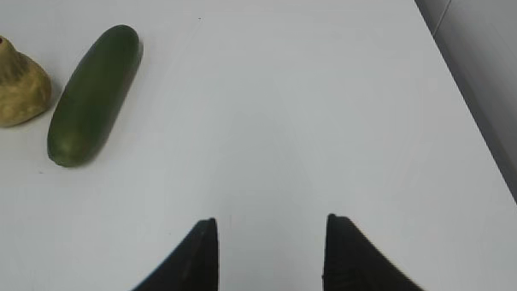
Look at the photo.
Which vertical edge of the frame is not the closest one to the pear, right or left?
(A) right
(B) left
A
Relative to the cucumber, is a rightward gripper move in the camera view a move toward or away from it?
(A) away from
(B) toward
A
